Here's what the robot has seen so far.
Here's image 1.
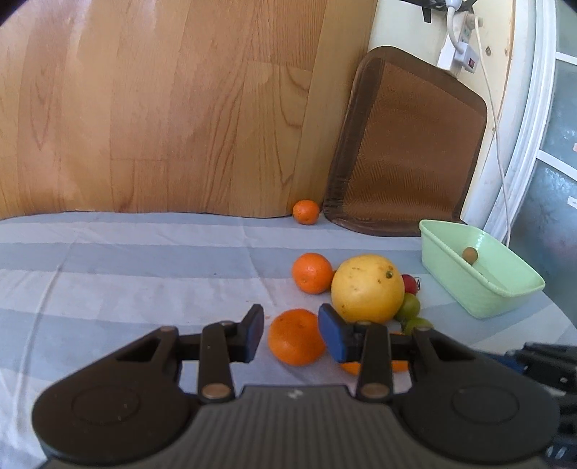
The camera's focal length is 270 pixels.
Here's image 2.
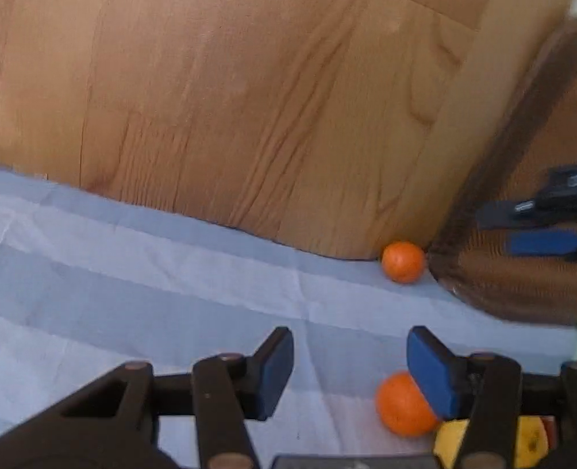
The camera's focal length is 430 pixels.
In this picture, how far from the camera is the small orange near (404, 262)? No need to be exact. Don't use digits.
thirty-six centimetres

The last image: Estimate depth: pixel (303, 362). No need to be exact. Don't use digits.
twenty-six centimetres

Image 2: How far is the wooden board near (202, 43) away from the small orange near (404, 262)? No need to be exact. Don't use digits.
twenty-four centimetres

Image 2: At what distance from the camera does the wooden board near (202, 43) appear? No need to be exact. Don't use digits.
twenty-eight centimetres

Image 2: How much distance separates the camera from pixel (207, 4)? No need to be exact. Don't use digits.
twenty-seven centimetres

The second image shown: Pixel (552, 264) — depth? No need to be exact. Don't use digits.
forty-four centimetres

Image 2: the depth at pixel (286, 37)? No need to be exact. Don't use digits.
twenty-eight centimetres

